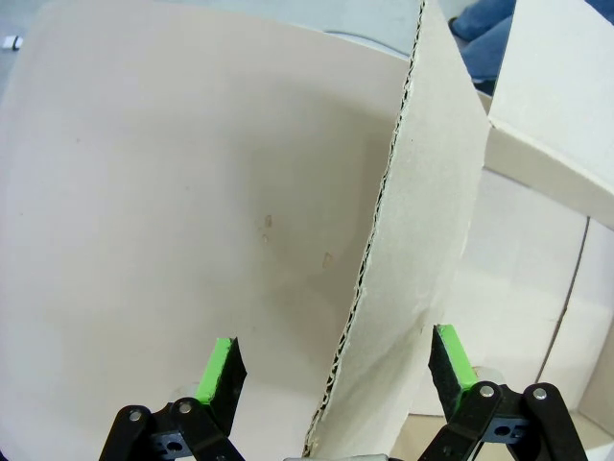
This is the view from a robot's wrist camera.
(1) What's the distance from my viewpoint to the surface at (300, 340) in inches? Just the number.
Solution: 11.6
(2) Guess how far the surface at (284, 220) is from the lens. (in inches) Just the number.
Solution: 11.0
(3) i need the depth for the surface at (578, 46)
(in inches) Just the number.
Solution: 6.4
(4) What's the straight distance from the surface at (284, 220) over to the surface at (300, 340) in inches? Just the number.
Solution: 4.1
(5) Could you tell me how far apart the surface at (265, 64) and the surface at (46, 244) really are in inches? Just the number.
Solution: 10.1
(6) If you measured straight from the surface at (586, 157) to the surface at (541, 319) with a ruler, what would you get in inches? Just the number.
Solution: 8.0
